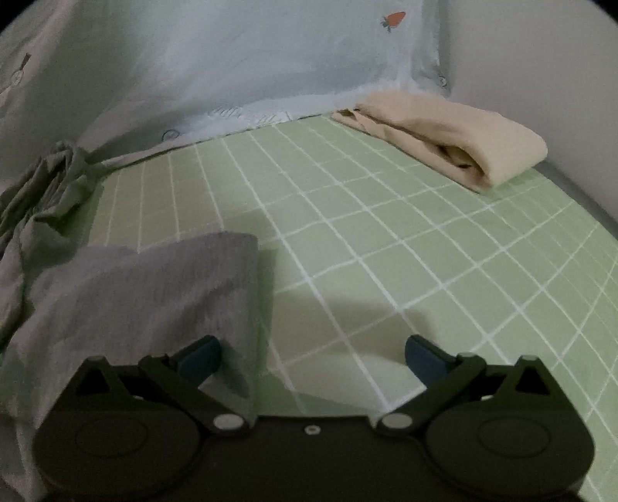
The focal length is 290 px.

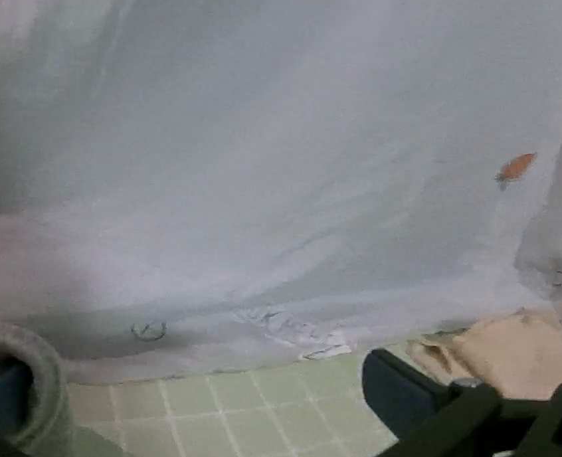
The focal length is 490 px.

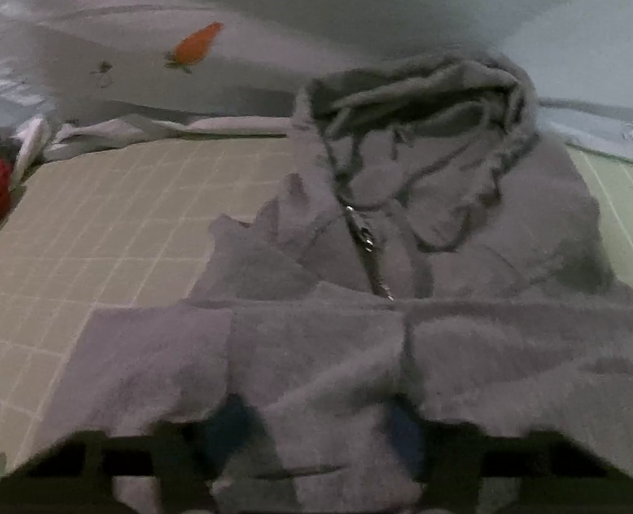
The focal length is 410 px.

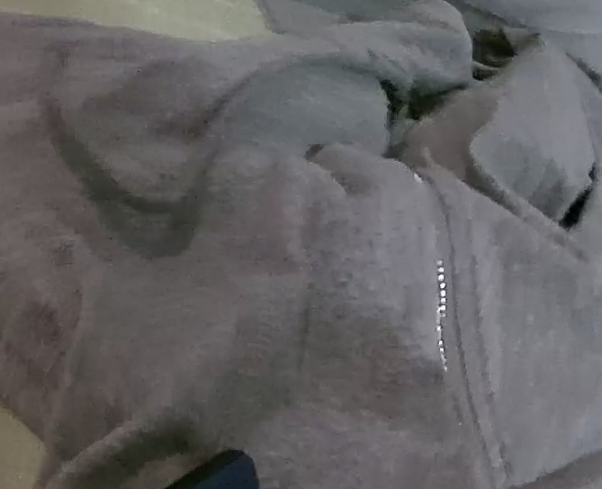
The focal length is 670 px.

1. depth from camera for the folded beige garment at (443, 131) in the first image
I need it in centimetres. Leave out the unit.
25.3
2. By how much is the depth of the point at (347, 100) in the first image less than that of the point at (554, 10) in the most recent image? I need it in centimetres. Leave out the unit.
7.6
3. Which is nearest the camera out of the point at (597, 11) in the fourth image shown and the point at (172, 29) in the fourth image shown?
point at (172, 29) in the fourth image shown
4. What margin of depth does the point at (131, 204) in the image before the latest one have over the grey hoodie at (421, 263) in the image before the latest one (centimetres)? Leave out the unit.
14.2
